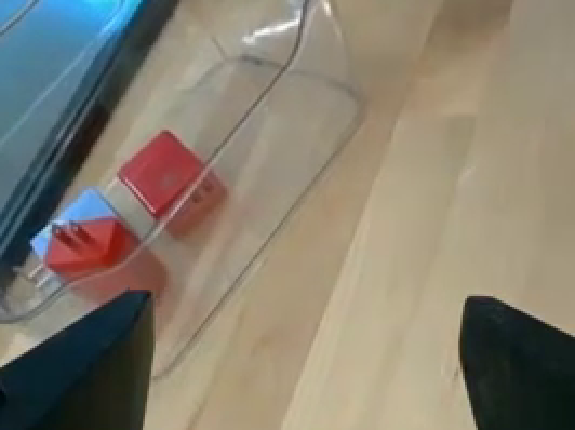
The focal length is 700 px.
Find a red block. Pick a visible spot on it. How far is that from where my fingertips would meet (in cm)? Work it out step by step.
Where the fingertips would meet: at (304, 324), depth ≈ 11.0 cm
Red block: at (163, 169), depth ≈ 44.6 cm
Ahead = object depth - fingertip depth = 44.6 - 11.0 = 33.6 cm
Right of the fingertips ≈ -5.9 cm
Down from the fingertips ≈ -4.0 cm
Straight-line distance = √(ahead² + right² + down²) = √(33.6² + (-5.9)² + (-4.0)²) = 34.3 cm
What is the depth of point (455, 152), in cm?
38.9
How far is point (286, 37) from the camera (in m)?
0.52
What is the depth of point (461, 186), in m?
0.37
